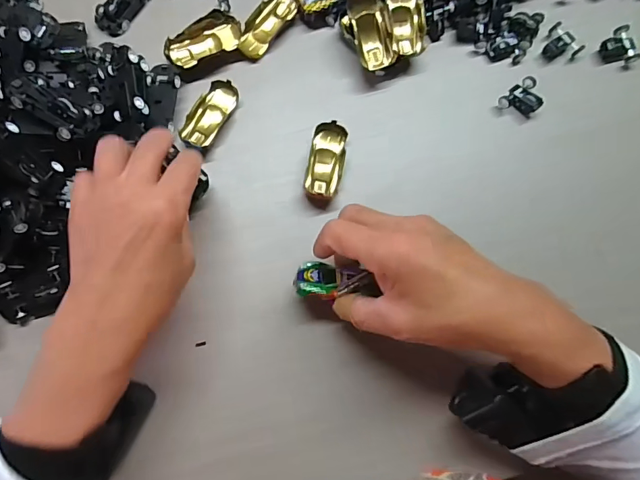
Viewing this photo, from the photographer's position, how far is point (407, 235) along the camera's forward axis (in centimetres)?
25.7

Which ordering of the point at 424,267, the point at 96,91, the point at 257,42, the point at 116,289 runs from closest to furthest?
the point at 116,289, the point at 424,267, the point at 96,91, the point at 257,42

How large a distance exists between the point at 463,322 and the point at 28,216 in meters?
0.29

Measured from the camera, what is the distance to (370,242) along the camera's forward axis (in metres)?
0.26

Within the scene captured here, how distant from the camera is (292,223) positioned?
0.34 m

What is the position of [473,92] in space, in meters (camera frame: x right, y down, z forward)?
(0.126, -0.124, 0.381)

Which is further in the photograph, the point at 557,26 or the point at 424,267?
the point at 557,26

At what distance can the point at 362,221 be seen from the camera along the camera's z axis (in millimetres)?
272

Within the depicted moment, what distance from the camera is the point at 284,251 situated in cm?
34.1

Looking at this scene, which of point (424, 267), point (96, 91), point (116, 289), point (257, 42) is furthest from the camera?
point (257, 42)

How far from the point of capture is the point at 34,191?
0.28 m

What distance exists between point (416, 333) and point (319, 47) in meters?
0.26

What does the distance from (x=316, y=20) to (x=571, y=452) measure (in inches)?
14.37

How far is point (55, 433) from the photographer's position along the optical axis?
0.21 meters

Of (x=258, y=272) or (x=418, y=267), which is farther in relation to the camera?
(x=258, y=272)

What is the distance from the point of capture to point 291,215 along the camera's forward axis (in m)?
0.35

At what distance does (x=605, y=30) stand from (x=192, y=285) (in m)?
0.41

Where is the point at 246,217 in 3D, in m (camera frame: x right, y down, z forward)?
(-0.061, -0.018, 0.339)

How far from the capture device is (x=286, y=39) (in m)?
0.38

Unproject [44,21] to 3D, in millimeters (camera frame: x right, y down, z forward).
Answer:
(-223, -178, 317)

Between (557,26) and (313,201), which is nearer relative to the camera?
(313,201)

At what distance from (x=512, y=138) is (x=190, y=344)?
314 mm

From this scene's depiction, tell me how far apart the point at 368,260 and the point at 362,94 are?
18.1cm
